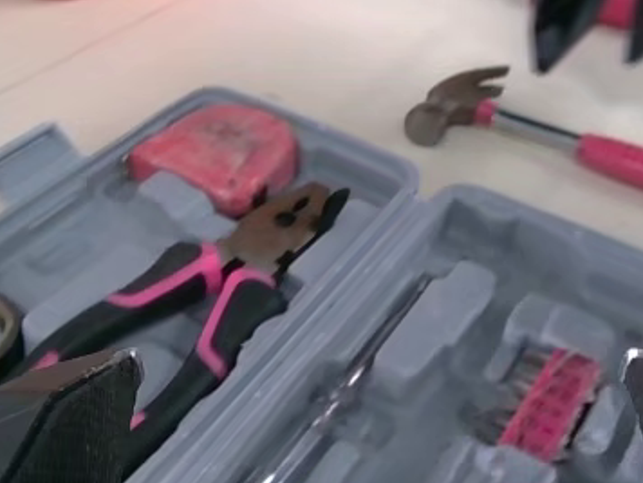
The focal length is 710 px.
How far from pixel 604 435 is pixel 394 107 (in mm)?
216

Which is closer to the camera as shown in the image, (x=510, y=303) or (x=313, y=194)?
(x=510, y=303)

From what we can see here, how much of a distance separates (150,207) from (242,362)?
0.094 metres

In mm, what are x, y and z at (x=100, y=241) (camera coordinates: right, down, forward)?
(-86, 0, 278)

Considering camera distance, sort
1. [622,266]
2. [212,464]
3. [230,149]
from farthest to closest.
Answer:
[230,149], [622,266], [212,464]

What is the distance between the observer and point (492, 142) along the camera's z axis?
36.4cm

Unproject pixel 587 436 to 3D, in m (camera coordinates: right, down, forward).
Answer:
(0.083, 0.061, 0.215)

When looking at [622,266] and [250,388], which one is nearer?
[250,388]

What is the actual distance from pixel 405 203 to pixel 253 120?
0.082 meters

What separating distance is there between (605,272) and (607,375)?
0.052 meters

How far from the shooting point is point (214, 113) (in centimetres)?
32.8

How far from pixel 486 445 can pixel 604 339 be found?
62 millimetres

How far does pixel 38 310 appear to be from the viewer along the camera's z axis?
247mm

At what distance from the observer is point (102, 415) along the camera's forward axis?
0.085 metres

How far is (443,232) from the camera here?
0.288 m

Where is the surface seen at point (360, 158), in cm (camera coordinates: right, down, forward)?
(1.7, -3.6, 31.7)

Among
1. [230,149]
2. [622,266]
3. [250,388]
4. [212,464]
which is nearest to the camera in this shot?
[212,464]

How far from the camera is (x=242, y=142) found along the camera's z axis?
311mm

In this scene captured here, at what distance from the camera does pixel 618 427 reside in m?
0.219

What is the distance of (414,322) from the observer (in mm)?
247

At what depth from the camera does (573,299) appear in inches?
10.60

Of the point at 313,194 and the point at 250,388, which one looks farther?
the point at 313,194

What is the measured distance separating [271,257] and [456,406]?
87 mm
